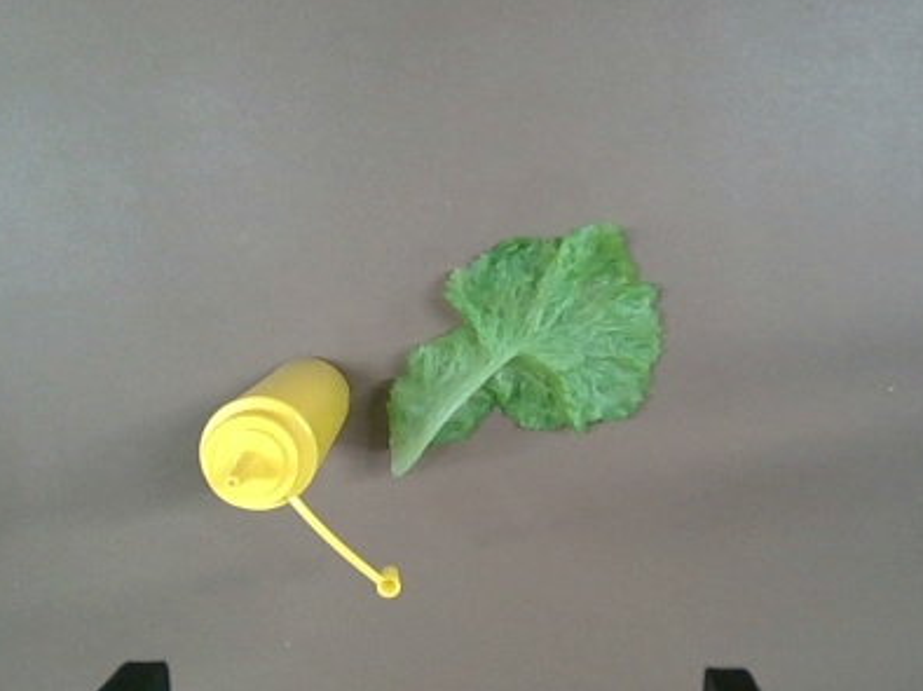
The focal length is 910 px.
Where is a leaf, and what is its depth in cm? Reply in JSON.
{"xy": [554, 345], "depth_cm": 49.0}
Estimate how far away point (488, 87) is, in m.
0.488
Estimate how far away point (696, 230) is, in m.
0.507
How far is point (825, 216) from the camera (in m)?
0.511
